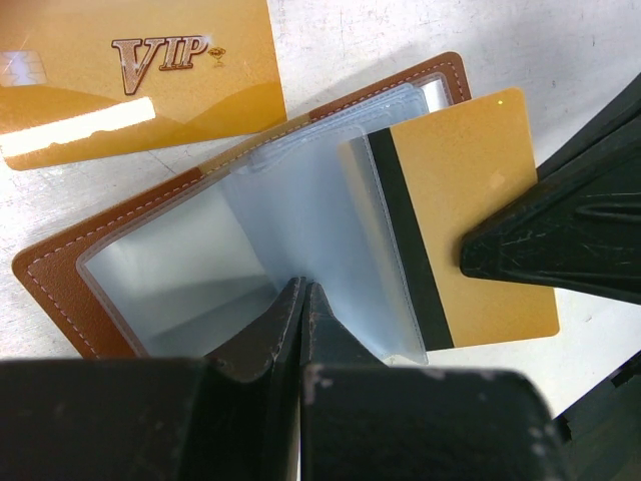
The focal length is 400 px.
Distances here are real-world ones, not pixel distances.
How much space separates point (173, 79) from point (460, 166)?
9.2 cm

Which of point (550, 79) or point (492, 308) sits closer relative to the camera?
point (492, 308)

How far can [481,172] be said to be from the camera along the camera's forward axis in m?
0.113

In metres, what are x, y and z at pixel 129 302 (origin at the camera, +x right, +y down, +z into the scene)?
(-0.059, 0.018, 0.123)

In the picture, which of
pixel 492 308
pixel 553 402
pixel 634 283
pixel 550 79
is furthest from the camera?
pixel 553 402

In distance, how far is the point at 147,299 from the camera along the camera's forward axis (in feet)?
0.409

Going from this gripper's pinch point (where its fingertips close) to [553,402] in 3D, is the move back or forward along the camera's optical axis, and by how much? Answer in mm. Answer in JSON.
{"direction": "forward", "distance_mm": 101}

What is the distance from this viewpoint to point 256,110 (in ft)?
0.445

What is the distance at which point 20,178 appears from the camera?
0.359 feet

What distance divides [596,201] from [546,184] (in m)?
0.013

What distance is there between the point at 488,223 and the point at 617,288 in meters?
0.038

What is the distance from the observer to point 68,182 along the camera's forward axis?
115mm

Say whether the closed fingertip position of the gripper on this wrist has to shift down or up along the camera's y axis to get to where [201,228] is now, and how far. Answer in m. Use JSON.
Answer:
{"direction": "up", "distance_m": 0.022}

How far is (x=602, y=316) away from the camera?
0.258 m

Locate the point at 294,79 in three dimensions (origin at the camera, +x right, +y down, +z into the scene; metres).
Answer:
(-0.008, -0.059, 0.140)

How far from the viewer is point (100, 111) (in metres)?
0.115

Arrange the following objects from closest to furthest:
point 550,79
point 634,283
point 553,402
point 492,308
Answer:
point 634,283, point 492,308, point 550,79, point 553,402

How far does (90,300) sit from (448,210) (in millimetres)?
113

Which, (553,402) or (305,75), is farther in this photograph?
(553,402)

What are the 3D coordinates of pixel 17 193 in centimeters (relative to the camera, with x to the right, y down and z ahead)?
(-8.5, -1.4, 11.0)

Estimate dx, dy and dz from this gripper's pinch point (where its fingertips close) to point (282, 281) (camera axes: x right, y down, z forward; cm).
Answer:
(-0.8, -0.4, -0.4)

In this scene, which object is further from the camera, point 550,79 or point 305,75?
point 550,79

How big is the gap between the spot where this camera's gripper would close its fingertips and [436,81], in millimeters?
103

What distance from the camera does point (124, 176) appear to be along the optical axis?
0.121 m

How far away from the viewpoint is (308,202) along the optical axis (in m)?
0.138

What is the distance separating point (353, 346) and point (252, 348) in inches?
0.85

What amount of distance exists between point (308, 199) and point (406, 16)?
86mm
